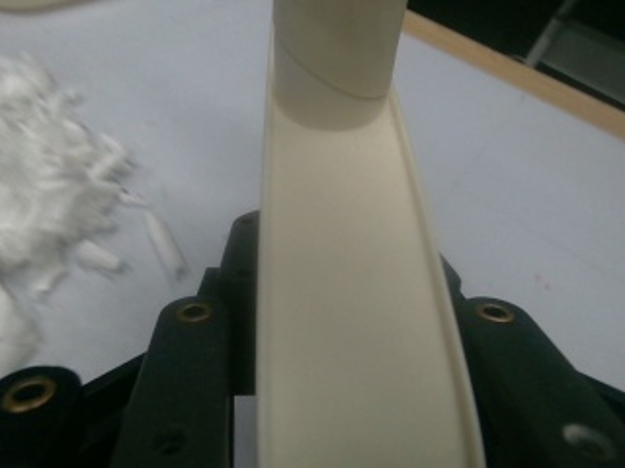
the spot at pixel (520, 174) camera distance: 27.6 cm
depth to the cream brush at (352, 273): 7.9 cm
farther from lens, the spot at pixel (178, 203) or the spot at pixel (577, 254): the spot at pixel (577, 254)
